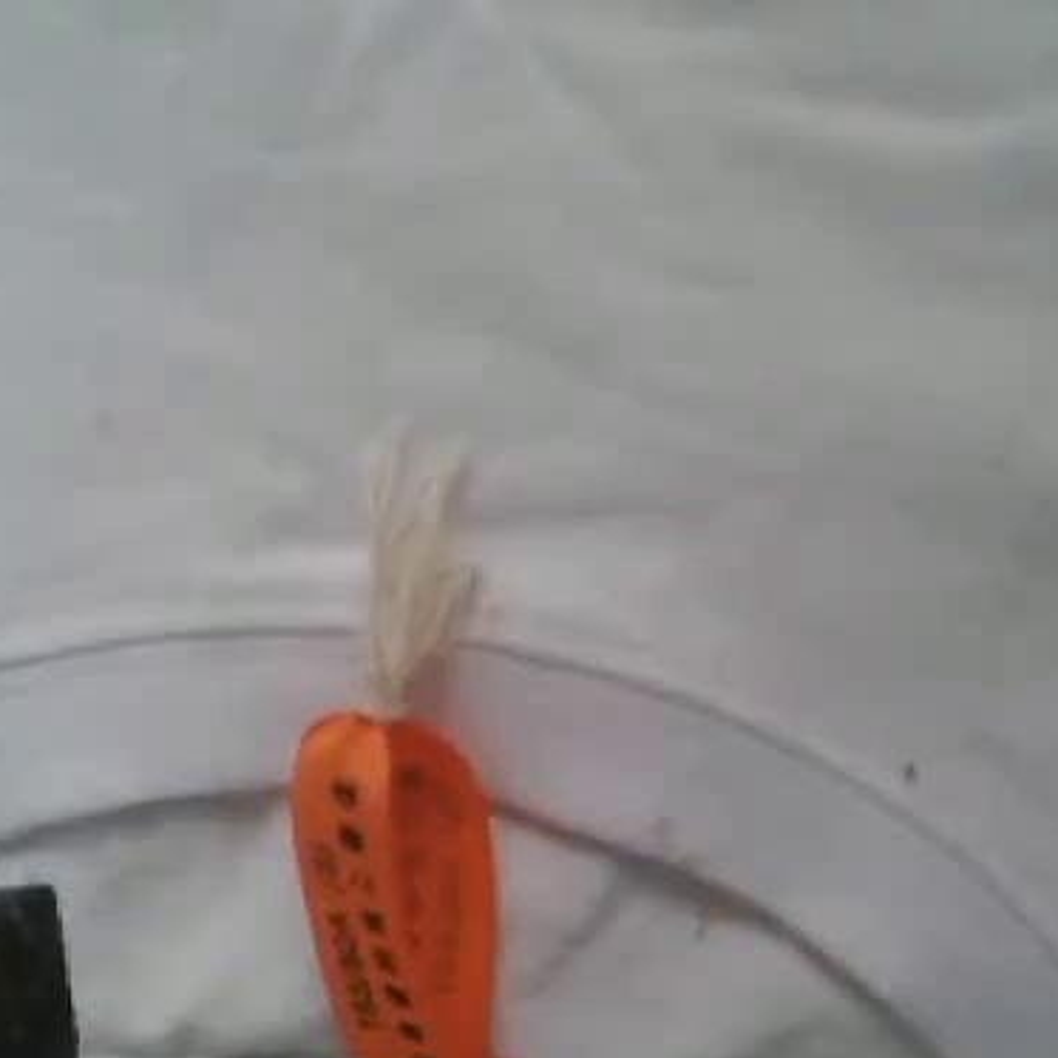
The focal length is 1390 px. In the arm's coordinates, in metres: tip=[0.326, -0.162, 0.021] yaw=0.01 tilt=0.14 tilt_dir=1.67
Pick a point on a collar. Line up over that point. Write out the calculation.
Collar: pixel (648, 770)
Going straight down, the gripper lands at: (632, 840)
Gap right in the picture ≈ 0.002 m
Gap up in the picture ≈ 0.008 m
Picture right, in the arm's axes = (cos(yaw), sin(yaw)) = (cos(0.01), sin(0.01)) = (1.000, 0.010)
Picture up, in the arm's axes = (-sin(yaw), cos(yaw)) = (-0.010, 1.000)
Move = gap right × picture right + gap up × picture up = 0.002 × (1.000, 0.010) + 0.008 × (-0.010, 1.000) = (0.002, 0.008) m
Goal = tip + move = (0.326, -0.162) + (0.002, 0.008) = (0.328, -0.154) m
Distance to move = √(0.002² + 0.008²) = 0.008 m
Lined up before moving (within 0.02 m)? 0.008 < 0.02, so yes
